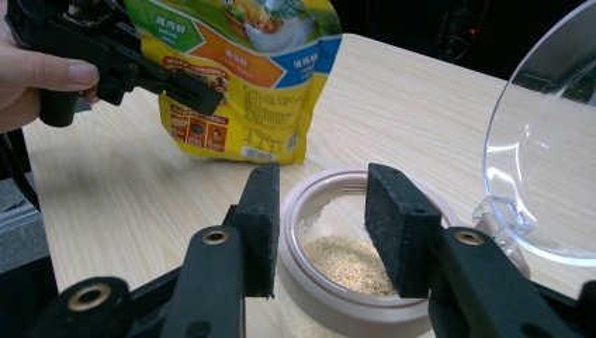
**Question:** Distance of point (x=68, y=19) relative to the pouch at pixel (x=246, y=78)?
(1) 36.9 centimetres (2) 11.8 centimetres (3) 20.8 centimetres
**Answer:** 2

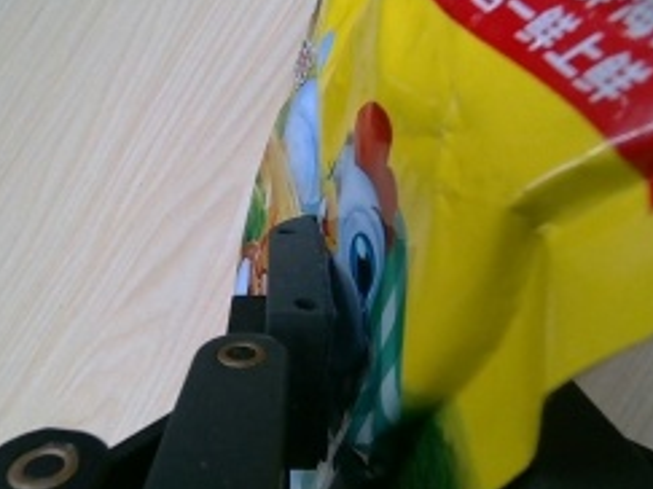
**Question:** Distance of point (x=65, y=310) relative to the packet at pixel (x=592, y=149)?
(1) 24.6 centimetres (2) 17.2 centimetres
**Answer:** 1

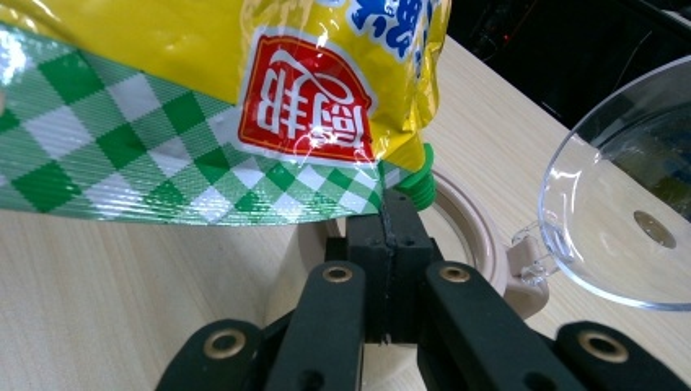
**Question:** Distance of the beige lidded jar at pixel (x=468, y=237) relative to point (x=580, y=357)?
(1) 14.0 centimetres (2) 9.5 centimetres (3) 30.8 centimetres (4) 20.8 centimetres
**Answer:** 2

